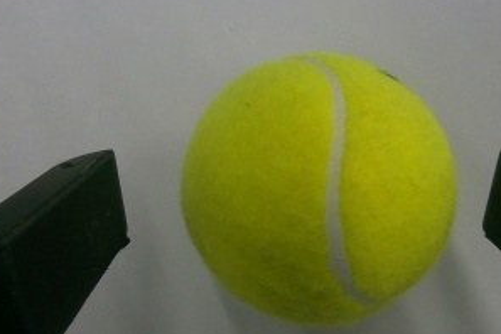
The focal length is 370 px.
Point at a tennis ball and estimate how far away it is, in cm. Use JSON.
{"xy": [319, 188], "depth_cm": 6.6}
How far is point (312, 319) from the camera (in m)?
0.076
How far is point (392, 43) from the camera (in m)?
0.138
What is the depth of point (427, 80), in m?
0.135
